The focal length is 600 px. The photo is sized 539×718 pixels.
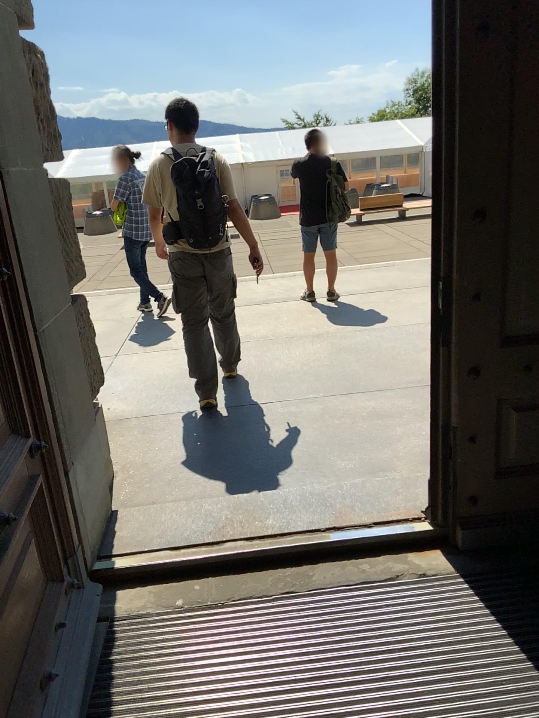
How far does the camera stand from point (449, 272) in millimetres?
1928

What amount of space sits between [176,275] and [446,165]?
2108mm

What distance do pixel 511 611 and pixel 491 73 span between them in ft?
5.49

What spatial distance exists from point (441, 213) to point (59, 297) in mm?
1357

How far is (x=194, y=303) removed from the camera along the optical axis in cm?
360

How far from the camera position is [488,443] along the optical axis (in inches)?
83.7

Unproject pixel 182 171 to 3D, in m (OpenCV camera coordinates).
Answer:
(-0.47, -0.98, 3.23)

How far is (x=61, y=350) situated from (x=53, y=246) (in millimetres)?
389

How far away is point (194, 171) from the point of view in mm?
3236

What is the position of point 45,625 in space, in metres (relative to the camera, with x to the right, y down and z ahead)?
(-0.62, 0.77, 1.66)

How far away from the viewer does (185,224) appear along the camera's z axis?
338 centimetres

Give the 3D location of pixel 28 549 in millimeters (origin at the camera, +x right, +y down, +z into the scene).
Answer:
(-650, 538, 1613)

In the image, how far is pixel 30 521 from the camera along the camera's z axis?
5.51 feet

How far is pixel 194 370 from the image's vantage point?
11.8 ft

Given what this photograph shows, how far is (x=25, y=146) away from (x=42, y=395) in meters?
0.82

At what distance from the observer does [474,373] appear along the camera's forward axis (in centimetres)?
205

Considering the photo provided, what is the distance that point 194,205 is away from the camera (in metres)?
3.31
